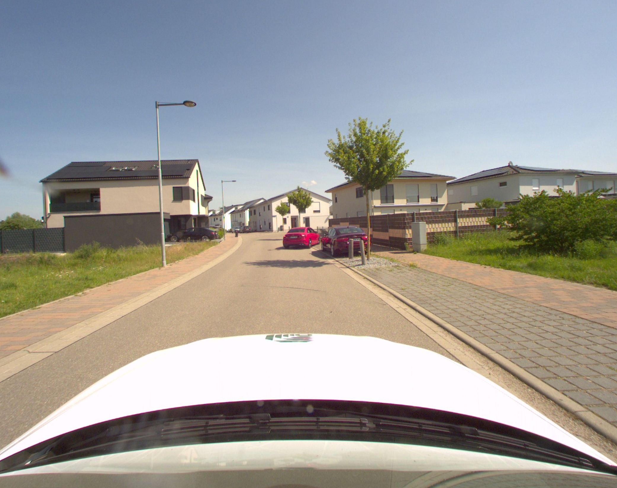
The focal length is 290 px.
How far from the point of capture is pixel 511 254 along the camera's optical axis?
33.7 ft

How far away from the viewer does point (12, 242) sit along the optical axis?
2250 cm

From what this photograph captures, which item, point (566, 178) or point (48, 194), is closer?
point (48, 194)

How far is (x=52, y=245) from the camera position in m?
23.2

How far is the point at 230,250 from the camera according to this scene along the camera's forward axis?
18.3 m

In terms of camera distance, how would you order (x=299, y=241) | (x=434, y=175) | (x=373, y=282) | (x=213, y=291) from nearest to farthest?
(x=213, y=291)
(x=373, y=282)
(x=299, y=241)
(x=434, y=175)

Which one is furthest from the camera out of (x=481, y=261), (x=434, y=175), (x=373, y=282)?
(x=434, y=175)

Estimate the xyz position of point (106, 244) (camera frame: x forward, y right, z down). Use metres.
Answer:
(23.93, -17.88, 0.08)

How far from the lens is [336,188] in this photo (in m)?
37.2

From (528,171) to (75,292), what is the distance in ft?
137

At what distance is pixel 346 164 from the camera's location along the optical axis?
1059 cm

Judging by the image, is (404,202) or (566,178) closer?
(404,202)

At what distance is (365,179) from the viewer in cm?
1087

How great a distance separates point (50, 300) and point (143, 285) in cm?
203

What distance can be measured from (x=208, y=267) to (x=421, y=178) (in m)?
27.9

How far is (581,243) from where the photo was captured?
9.42 metres

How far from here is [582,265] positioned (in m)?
7.60

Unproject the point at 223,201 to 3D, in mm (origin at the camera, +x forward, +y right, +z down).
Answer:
(30426, -9394, -4586)

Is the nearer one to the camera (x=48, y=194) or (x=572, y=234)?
(x=572, y=234)

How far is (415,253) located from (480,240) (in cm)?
386

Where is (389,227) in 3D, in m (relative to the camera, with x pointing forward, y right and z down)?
(16.34, 4.43, -0.94)

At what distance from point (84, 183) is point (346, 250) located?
26.7 metres

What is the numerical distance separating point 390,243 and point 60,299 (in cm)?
1440
